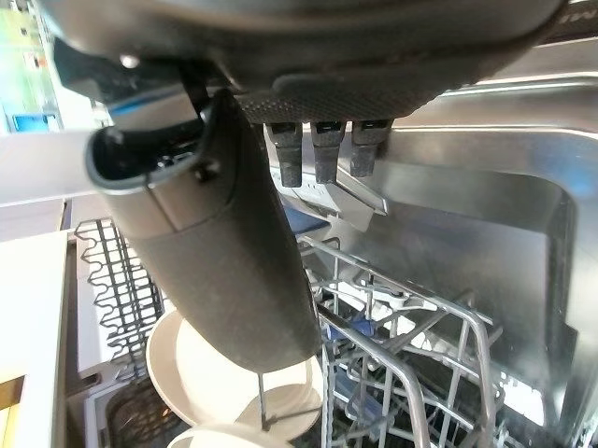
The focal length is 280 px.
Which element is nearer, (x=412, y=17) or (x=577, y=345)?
(x=412, y=17)

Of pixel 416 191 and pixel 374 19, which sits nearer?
pixel 374 19

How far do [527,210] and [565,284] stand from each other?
52 millimetres

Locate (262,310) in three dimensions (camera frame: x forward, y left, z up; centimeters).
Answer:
(6.7, 0.9, -1.8)

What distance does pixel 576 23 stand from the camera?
11.4cm

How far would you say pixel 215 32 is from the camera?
45 mm

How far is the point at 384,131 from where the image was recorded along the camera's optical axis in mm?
118

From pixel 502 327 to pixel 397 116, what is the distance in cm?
21.7

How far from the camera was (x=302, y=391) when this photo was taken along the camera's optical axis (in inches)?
11.59

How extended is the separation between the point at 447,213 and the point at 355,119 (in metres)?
0.15

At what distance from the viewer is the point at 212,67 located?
5.1cm

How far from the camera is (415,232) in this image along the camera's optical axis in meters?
0.20

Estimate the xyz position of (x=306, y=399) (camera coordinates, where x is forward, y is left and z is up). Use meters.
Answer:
(0.287, -0.009, -0.169)

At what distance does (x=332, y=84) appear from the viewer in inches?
2.21

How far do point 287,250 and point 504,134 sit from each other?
0.471 ft

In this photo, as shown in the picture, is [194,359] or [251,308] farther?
[194,359]

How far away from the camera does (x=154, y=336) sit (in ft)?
1.07

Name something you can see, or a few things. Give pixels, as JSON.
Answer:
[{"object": "rack", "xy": [420, 345]}, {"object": "plate", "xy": [210, 374]}]
